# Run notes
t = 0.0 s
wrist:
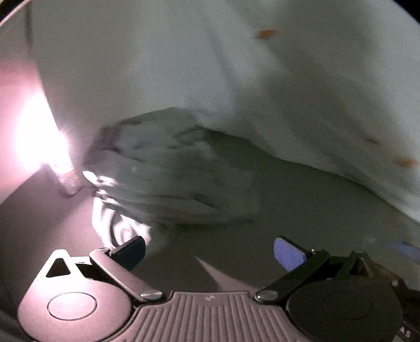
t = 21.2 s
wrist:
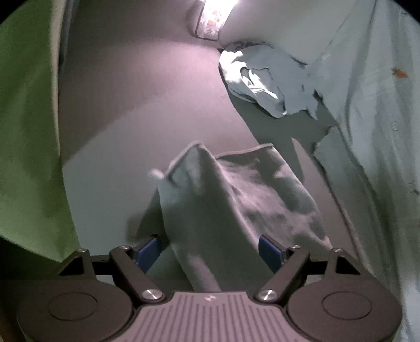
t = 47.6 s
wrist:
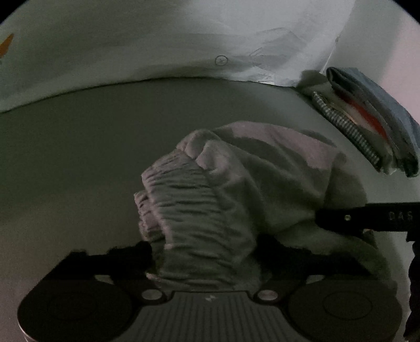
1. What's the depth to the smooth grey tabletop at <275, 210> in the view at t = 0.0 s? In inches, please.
14.7
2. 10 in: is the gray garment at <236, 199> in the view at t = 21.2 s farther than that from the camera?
no
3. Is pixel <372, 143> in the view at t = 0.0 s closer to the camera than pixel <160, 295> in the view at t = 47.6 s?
no
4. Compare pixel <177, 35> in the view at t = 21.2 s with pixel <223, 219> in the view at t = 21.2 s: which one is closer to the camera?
pixel <223, 219> in the view at t = 21.2 s
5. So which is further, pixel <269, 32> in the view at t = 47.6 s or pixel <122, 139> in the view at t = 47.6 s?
pixel <269, 32> in the view at t = 47.6 s
